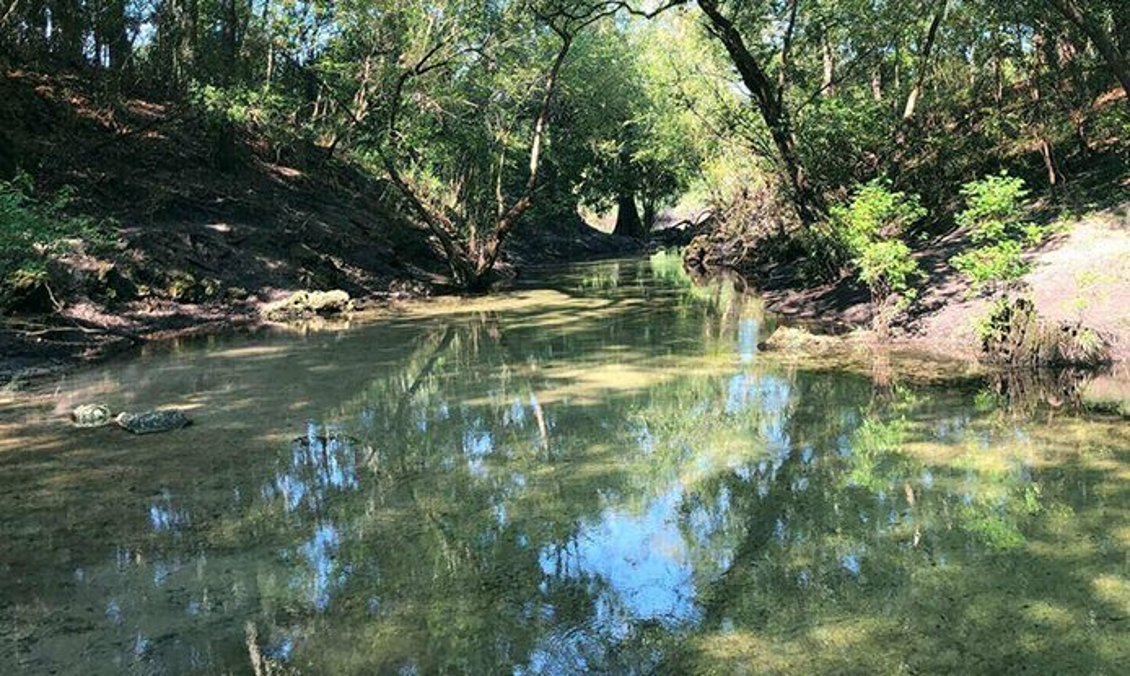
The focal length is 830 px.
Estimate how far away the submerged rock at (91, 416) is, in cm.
745.9
